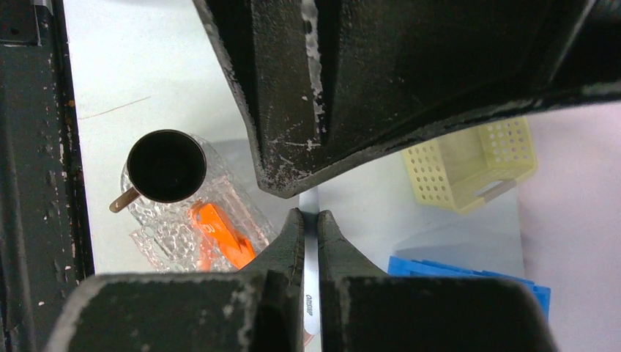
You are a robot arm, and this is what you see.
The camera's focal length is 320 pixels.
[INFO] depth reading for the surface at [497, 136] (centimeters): 56
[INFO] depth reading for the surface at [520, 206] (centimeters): 63
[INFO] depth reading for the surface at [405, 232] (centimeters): 50
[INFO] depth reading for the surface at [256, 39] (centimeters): 7
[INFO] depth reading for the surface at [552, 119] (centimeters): 57
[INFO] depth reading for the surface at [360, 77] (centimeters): 7
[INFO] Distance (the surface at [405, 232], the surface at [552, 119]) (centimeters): 35
